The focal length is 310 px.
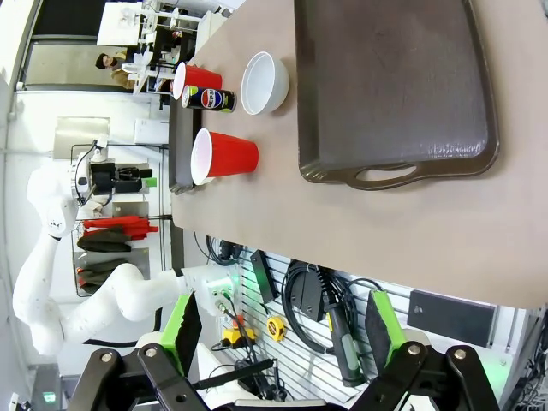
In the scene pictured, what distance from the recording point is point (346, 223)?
41.3 centimetres

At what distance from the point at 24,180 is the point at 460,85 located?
4.161 meters

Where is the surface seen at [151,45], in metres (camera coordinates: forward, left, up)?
(2.388, 1.122, 1.508)

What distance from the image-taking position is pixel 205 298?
98.9 cm

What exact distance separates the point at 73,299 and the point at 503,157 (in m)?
4.417

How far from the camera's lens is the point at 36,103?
9.241 ft

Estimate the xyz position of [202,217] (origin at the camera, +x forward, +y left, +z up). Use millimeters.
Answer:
(879, 208, -17)

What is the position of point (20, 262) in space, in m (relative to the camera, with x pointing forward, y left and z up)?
(2.939, 3.210, -0.636)

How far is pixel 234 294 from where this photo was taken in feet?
3.301

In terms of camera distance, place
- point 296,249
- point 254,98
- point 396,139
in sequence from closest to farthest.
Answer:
point 396,139
point 296,249
point 254,98

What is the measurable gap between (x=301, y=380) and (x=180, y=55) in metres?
2.891

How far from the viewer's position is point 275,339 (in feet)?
2.636

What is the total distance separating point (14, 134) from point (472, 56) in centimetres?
423.5

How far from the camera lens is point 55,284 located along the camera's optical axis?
3235mm

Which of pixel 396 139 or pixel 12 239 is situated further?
pixel 12 239

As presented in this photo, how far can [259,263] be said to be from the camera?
34.33 inches

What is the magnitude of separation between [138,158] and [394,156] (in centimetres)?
392.4

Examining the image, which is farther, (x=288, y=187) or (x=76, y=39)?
(x=76, y=39)

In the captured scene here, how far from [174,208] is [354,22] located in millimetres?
949

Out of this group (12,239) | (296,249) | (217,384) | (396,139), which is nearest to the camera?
(396,139)

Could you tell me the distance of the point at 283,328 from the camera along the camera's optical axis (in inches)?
31.34

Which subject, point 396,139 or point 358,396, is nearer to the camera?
point 396,139

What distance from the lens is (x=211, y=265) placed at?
3.436ft
